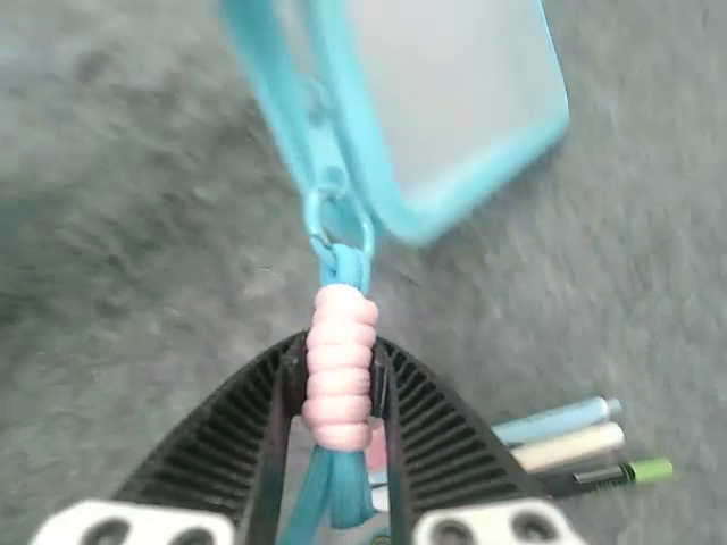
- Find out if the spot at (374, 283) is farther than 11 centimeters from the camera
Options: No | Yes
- Yes
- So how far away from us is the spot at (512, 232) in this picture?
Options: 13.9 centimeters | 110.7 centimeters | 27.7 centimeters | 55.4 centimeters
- 27.7 centimeters
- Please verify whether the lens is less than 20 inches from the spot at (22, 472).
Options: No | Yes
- Yes
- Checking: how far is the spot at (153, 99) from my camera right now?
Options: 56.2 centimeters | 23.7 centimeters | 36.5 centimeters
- 23.7 centimeters
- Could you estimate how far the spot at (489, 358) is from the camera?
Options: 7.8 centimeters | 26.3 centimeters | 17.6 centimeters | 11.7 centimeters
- 26.3 centimeters
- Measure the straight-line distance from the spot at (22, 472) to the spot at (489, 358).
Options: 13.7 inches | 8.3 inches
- 8.3 inches
